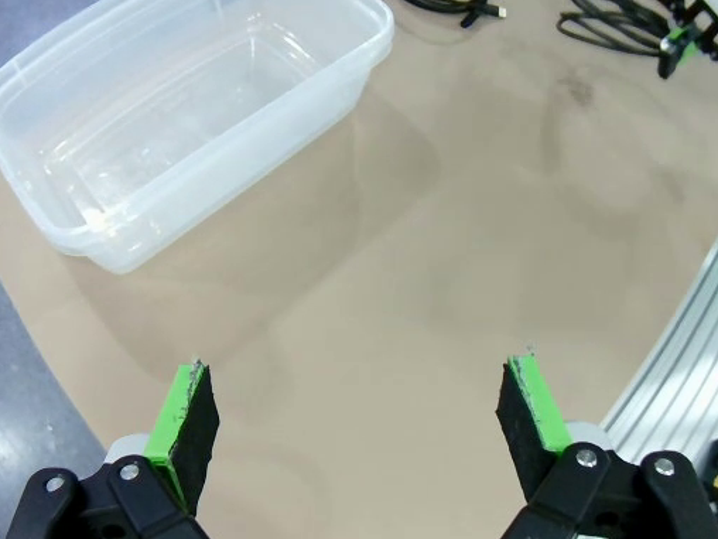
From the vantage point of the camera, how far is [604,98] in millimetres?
565

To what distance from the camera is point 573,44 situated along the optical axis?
0.596m

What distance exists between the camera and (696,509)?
0.246 feet

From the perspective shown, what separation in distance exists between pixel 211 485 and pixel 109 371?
0.124m

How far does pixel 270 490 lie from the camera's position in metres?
0.363

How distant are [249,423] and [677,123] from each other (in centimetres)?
63.1

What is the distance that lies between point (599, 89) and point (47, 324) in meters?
0.660

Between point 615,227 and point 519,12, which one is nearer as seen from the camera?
point 615,227

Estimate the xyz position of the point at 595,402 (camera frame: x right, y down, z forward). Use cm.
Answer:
(21.5, 12.0, 42.2)

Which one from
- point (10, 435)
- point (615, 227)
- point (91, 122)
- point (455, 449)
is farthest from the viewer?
point (10, 435)

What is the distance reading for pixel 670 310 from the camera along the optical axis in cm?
46.8

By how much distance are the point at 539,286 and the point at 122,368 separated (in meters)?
0.373

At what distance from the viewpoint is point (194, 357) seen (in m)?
0.393

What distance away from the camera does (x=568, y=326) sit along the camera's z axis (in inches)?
17.54

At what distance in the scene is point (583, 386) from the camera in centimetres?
42.5

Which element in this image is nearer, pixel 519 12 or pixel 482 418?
pixel 482 418

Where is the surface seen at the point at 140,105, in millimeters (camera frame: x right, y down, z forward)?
(-215, -162, 457)

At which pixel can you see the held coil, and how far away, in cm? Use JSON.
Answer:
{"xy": [614, 21], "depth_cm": 63.6}
